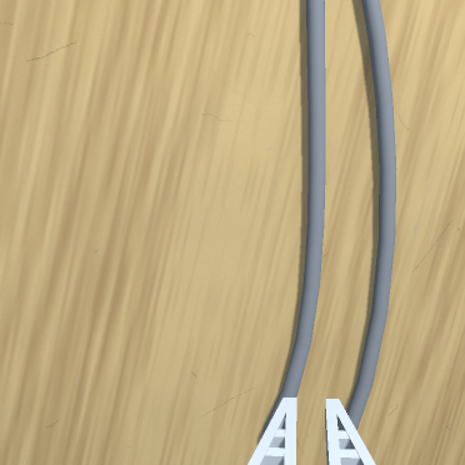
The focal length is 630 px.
The planar move that aligns the end effector with the spot at pixel (368,68) is 17 mm right and 74 mm up.
